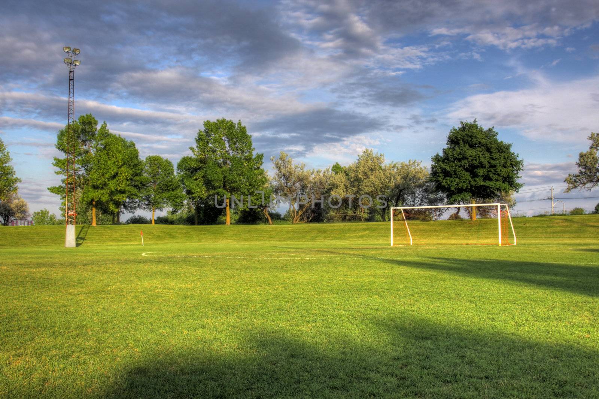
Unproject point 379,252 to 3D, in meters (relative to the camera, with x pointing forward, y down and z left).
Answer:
(18.34, 2.47, -3.70)

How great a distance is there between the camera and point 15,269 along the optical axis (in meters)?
11.2

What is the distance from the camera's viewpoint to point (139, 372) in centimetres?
354

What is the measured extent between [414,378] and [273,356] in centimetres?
135

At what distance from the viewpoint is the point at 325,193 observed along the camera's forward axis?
64500mm

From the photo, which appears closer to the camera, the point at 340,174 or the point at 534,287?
the point at 534,287

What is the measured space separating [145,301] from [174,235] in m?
39.7

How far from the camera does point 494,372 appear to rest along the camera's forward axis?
3.45m

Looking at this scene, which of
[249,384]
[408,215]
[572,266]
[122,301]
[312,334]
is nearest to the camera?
[249,384]

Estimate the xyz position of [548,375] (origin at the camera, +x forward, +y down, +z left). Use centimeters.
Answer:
(339, 151, -213)

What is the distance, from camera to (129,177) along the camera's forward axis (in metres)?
49.9

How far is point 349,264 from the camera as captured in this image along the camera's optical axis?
12609mm

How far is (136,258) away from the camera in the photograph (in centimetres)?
1574

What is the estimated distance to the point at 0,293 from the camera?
7414 mm

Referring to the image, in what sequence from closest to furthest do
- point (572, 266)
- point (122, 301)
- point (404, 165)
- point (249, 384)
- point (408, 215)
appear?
point (249, 384)
point (122, 301)
point (572, 266)
point (408, 215)
point (404, 165)

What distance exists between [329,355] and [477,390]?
4.44 ft

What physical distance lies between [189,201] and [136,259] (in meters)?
53.3

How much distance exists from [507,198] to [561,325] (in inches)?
2340

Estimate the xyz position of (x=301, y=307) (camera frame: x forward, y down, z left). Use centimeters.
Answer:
(602, 164, -3)

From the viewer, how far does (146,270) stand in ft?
36.8

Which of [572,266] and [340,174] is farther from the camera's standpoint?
[340,174]

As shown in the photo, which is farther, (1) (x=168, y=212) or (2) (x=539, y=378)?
(1) (x=168, y=212)

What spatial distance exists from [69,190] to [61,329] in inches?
1875
